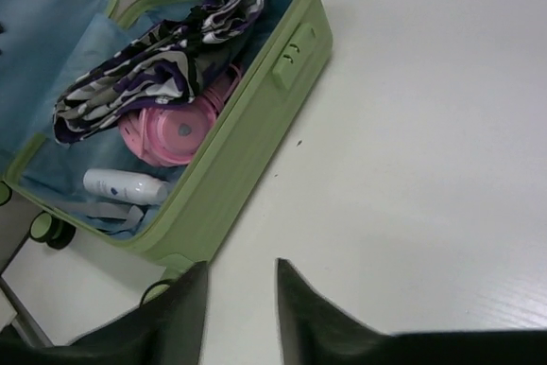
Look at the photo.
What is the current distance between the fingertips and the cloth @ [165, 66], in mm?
Looks like 337 mm.

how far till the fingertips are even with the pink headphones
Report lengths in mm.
301 mm forward.

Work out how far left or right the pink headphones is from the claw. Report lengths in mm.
106 mm to the left to line up with the pink headphones.

